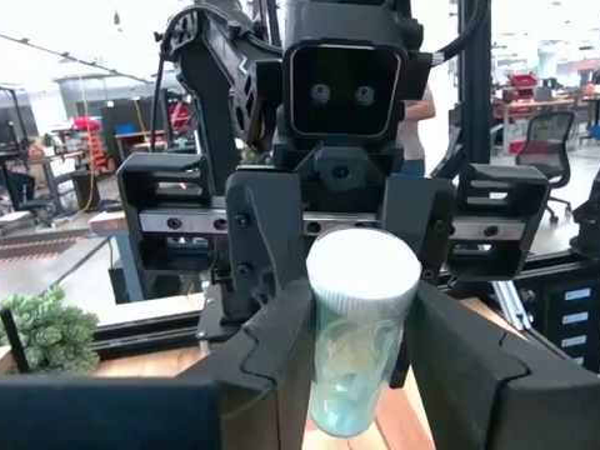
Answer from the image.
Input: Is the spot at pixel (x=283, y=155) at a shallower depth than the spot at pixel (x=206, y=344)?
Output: Yes.
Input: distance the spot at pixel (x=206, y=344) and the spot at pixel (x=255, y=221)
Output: ~0.451 m.
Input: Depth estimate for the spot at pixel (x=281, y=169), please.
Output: ~0.180 m.
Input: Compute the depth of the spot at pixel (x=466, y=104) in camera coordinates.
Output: ~0.529 m.
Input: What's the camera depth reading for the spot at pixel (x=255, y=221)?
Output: ~0.164 m.
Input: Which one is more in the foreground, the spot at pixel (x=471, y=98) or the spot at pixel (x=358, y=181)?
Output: The spot at pixel (x=358, y=181).
